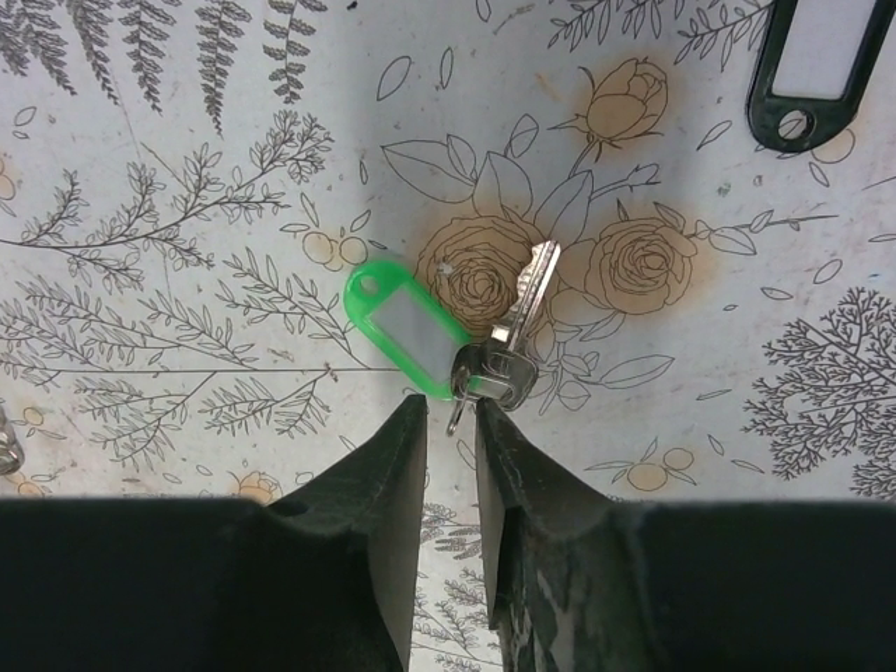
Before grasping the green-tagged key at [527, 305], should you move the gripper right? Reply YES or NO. YES.
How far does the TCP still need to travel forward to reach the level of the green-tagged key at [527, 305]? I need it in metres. 0.022
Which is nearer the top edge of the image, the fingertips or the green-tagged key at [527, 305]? The green-tagged key at [527, 305].
